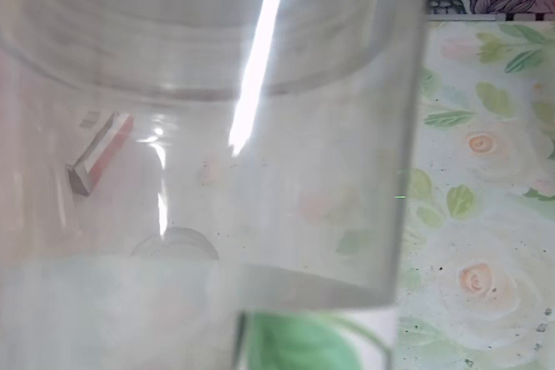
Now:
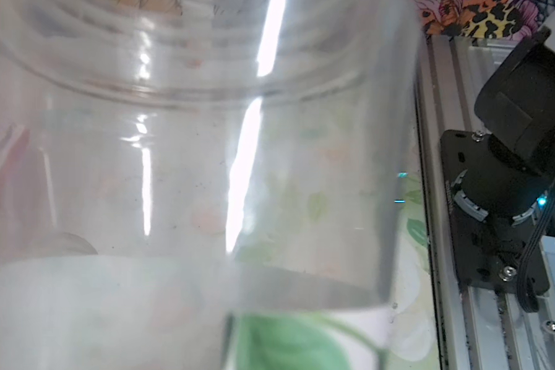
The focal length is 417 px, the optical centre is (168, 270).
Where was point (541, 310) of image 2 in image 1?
out of view
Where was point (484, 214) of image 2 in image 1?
out of view
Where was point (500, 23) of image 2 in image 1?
out of view
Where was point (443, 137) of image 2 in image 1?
out of view
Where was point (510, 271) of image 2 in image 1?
out of view
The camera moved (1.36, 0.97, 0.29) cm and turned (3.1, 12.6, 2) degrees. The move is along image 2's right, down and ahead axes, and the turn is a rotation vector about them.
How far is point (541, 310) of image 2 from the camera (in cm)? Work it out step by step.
Match in image 1: out of view, so can't triangulate
Depth ≈ 36.5 cm
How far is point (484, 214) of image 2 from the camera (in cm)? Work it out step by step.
Match in image 1: out of view, so can't triangulate
Depth ≈ 40.3 cm
